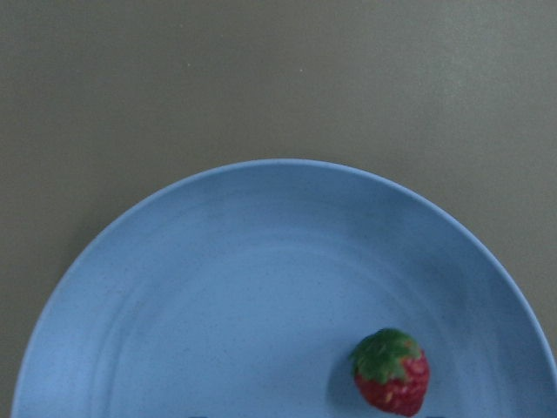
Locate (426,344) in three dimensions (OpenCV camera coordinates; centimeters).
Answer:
(6.8, 6.3, 18.5)

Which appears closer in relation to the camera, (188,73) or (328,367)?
(328,367)

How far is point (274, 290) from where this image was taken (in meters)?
0.19

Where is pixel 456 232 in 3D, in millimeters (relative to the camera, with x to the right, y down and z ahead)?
(77, 11, 174)

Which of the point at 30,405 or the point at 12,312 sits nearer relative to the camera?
the point at 30,405

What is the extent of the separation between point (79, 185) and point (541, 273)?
0.756 ft

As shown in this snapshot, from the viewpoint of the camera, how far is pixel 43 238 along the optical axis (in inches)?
7.95

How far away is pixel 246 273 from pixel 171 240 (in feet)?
0.13

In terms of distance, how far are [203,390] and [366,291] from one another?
8.9cm

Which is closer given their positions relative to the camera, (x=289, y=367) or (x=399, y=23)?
(x=289, y=367)

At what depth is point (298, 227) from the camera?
189mm

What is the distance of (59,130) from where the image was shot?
210 mm

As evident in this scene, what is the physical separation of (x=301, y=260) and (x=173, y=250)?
2.35 inches

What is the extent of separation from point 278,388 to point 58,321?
101 mm

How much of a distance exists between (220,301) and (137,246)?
0.150ft

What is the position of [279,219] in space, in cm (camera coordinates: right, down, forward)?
(0.0, 0.6, 18.9)

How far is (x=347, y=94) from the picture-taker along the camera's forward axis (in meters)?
0.21

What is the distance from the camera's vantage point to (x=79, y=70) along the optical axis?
0.21 meters

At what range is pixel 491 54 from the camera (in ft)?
0.68

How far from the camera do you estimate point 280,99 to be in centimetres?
20.8

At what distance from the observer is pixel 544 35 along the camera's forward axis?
0.21 meters
